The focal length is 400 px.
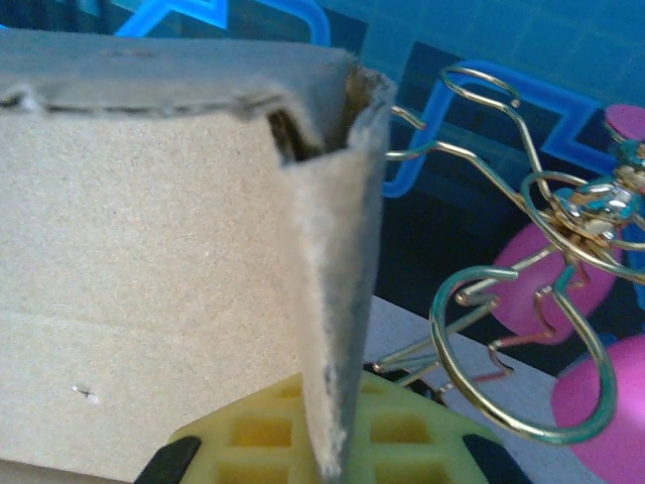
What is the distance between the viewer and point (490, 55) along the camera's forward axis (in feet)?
0.995

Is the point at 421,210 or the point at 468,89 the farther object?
the point at 421,210

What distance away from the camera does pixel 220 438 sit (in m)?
0.063

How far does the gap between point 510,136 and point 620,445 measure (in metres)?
0.236

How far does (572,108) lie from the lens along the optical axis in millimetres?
304

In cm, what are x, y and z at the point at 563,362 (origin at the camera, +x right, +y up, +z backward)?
(28.3, -13.7, -46.1)

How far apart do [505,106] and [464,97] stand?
34 mm

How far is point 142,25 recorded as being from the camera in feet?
1.303

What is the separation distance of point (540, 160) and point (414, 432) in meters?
0.333

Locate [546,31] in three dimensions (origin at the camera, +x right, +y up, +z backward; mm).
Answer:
(161, 154, -281)

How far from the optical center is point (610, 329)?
408 millimetres

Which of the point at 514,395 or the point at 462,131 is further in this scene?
the point at 514,395

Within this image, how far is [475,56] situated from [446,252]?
19.8cm

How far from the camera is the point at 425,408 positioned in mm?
71

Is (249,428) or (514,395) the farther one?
(514,395)

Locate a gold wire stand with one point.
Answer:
(504,334)

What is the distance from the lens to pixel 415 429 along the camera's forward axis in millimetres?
70

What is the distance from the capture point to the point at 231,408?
7.3 cm
